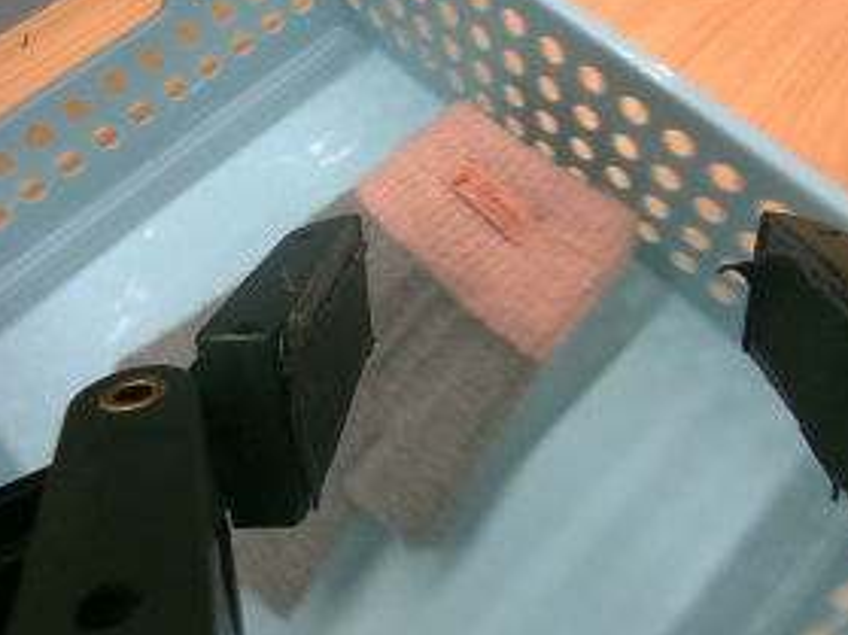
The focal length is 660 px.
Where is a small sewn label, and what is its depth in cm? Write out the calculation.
Position in the image: (475, 186)
Endpoints: (456, 168), (531, 235)
Apparent span = sqrt((531 - 456)^2 + (235 - 168)^2) = 101 px
Physical span ≈ 3.1 cm
Distance from the camera = focal length * physical span / apparent span = 660 * 3.1 / 101 = 20.3 cm
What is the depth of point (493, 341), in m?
0.18
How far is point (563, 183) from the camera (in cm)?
19.5
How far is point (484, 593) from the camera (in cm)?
19.2
